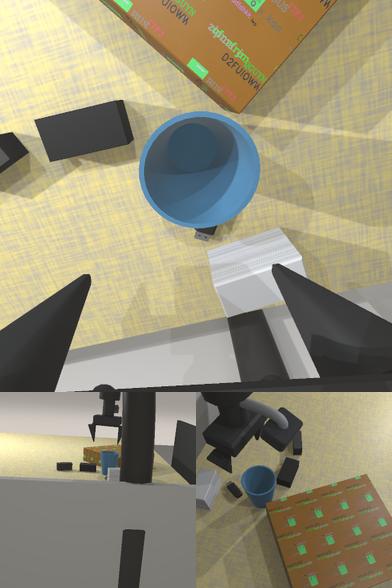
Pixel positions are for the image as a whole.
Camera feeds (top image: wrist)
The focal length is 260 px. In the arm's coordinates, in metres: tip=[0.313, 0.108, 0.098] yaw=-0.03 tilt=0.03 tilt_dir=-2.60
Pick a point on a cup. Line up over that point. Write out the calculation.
Cup: at (199, 169)
Spot straight below the gripper: (180, 186)
Gap right in the image ≈ 0.019 m
Gap up in the image ≈ 0.017 m
Image right, in the arm's axes = (cos(yaw), sin(yaw)) = (cos(-0.03), sin(-0.03)) = (1.000, -0.030)
Image up, in the arm's axes = (-sin(yaw), cos(yaw)) = (0.030, 1.000)
Move = gap right * image right + gap up * image up = 0.019 * (1.000, -0.030) + 0.017 * (0.030, 1.000) = (0.020, 0.016) m
Goal = tip + move = (0.313, 0.108) + (0.020, 0.016) = (0.333, 0.124) m
Length of the move = sqrt(0.020^2 + 0.016^2) = 0.026 m
Lined up before the move (within 0.02 m)? 0.026 >= 0.02, so no
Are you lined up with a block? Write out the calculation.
Block: at (252, 270)
Spot straight below the gripper: (180, 186)
Gap right in the image ≈ 0.056 m
Gap up in the image ≈ -0.058 m
Image right, in the arm's axes = (cos(yaw), sin(yaw)) = (cos(-0.03), sin(-0.03)) = (1.000, -0.030)
Image up, in the arm's axes = (-sin(yaw), cos(yaw)) = (0.030, 1.000)
Move = gap right * image right + gap up * image up = 0.056 * (1.000, -0.030) + (-0.058) * (0.030, 1.000) = (0.054, -0.060) m
Goal = tip + move = (0.313, 0.108) + (0.054, -0.060) = (0.367, 0.048) m
Length of the move = sqrt(0.054^2 + (-0.060)^2) = 0.081 m
Lined up (within 0.02 m)? 0.081 >= 0.02, so no
